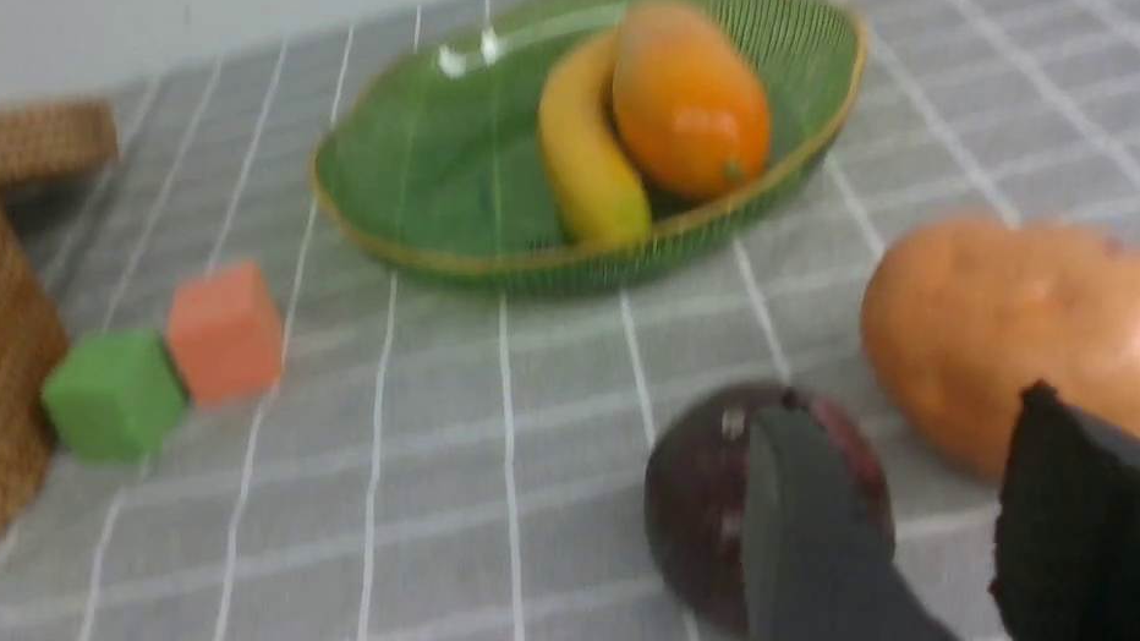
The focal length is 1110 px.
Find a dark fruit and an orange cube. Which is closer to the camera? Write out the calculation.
Dark fruit: pixel (697, 465), depth ≈ 28.6 cm
Orange cube: pixel (225, 327), depth ≈ 43.9 cm
Depths: 28.6 < 43.9
Answer: dark fruit
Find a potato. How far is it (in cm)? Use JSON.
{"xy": [1008, 308], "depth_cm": 29.4}
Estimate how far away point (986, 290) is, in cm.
29.9
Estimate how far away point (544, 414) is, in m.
0.39
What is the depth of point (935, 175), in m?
0.45
